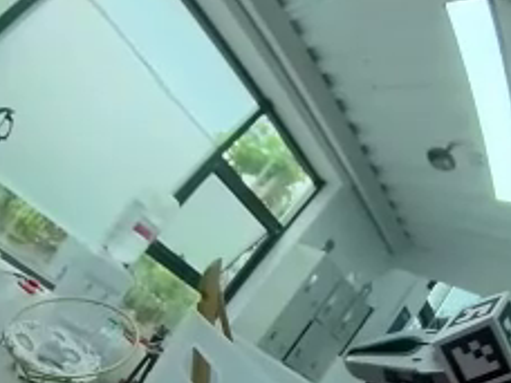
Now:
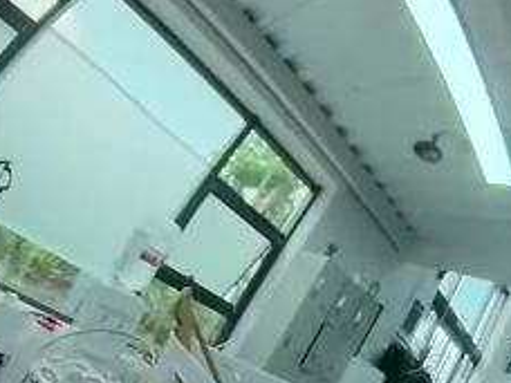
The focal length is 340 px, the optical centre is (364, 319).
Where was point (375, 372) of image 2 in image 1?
[357, 374]
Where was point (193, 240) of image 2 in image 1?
[190, 218]
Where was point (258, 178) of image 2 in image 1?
[259, 165]
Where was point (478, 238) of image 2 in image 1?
[474, 252]
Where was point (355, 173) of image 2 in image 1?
[361, 172]
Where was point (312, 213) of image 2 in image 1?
[313, 207]
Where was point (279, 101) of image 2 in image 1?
[295, 89]
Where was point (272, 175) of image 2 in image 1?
[273, 164]
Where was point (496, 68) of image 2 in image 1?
out of view
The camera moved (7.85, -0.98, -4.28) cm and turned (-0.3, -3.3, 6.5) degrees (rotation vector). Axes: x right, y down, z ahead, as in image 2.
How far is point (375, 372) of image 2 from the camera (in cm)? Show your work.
In image 1: (357, 374)
Lens distortion: small
Without the rotation = (357, 374) rotated by (0.3, 3.3, -6.5) degrees = (383, 372)
Parallax in x = 383 - 375 = 8 px, too small to triangulate
Estimated depth: about 368.3 cm
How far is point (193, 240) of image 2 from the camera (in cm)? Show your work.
In image 1: (190, 218)
Lens distortion: too large to triangulate
Estimated depth: about 278.7 cm
